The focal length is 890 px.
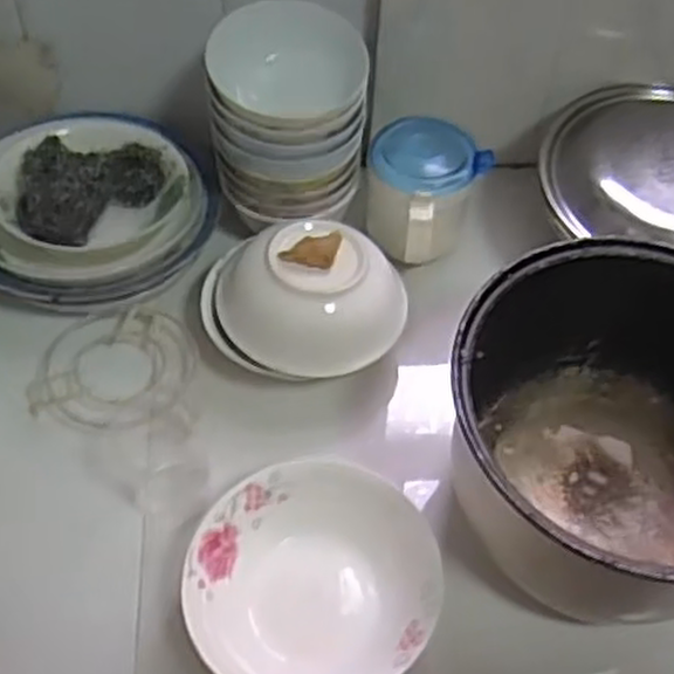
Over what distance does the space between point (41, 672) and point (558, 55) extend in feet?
1.96

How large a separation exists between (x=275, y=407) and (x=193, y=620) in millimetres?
175

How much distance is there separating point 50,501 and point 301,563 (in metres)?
0.18

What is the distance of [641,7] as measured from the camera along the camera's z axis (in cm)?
70.6

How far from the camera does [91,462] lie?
63.7cm

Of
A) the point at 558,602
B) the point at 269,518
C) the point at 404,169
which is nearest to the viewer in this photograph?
the point at 558,602

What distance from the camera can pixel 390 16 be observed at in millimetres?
700

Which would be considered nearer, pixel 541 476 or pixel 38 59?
pixel 541 476

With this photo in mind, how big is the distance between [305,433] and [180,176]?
222 mm

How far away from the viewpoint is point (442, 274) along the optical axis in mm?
781

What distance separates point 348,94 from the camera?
0.67 m

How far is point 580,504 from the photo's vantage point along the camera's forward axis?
61.9 cm

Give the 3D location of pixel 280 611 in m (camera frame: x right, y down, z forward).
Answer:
(-0.034, 0.170, 0.565)

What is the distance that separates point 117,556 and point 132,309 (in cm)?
18.9

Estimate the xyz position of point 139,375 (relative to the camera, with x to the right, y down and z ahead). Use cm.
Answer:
(-14.6, 2.8, 69.1)

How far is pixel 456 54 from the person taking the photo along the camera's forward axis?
2.410ft

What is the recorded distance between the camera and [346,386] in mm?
668

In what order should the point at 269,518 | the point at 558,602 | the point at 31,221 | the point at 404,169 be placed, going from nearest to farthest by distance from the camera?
the point at 558,602
the point at 269,518
the point at 31,221
the point at 404,169

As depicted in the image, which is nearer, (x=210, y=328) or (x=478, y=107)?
(x=210, y=328)

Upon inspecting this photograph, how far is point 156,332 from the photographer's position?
69.7 centimetres

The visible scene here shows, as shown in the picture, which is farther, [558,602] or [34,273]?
[34,273]

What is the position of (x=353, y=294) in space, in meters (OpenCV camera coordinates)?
(0.013, -0.031, 0.653)

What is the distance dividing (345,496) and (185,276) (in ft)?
0.81
